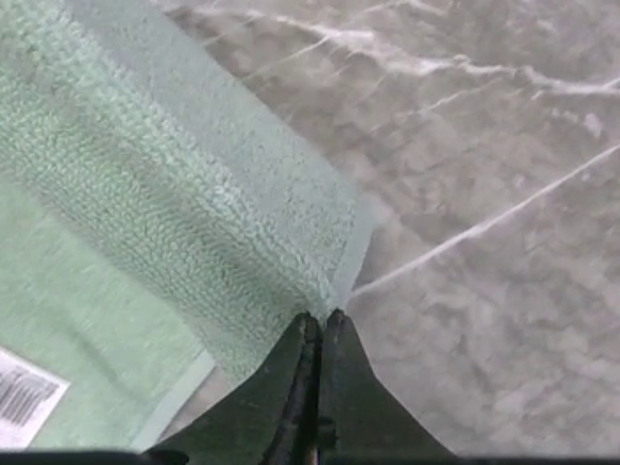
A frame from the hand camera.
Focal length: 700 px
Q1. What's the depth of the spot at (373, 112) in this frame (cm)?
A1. 22.5 cm.

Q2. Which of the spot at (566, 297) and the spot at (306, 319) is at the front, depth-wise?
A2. The spot at (306, 319).

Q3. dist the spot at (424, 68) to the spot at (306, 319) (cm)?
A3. 11.5 cm.

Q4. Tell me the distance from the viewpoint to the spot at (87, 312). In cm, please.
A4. 21.6 cm.

